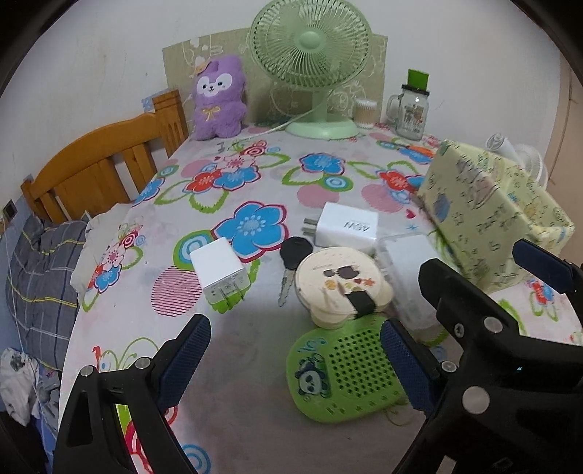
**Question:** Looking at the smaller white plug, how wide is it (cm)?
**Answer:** 3.8

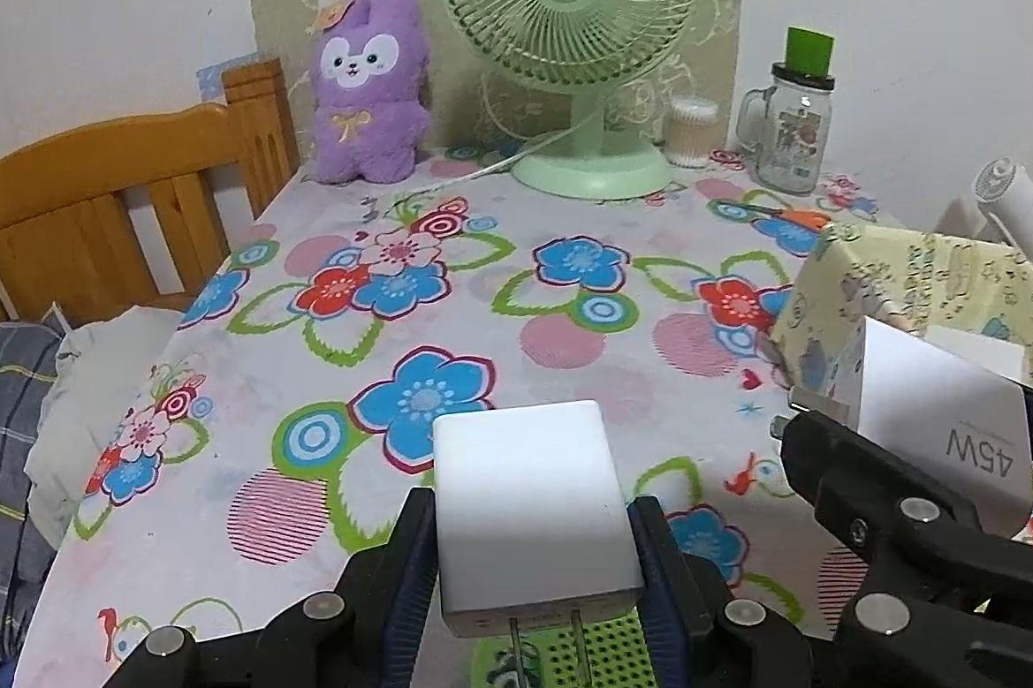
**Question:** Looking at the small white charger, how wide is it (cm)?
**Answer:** 3.7

